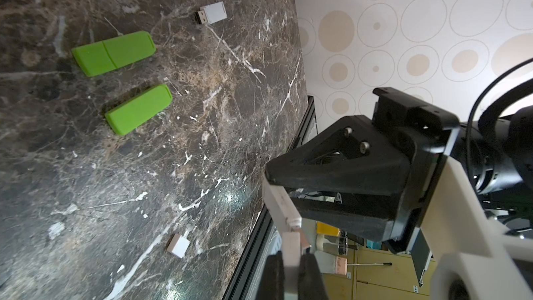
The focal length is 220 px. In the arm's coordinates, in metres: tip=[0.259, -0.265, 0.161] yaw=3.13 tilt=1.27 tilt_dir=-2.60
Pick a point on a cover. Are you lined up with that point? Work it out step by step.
Cover: pixel (291, 248)
Going straight down, the gripper lands at: (289, 266)
Error right in the picture ≈ -0.003 m
Error up in the picture ≈ 0.008 m
Picture right, in the arm's axes = (cos(yaw), sin(yaw)) = (cos(3.13), sin(3.13)) = (-1.000, 0.012)
Picture up, in the arm's axes = (-sin(yaw), cos(yaw)) = (-0.012, -1.000)
Move = error right × picture right + error up × picture up = -0.003 × (-1.000, 0.012) + 0.008 × (-0.012, -1.000) = (0.003, -0.008) m
Goal = tip + move = (0.259, -0.265) + (0.003, -0.008) = (0.262, -0.273) m
Length of the move = √(0.003² + (-0.008)²) = 0.009 m
Lined up (within 0.02 m)? 0.009 < 0.02, so yes
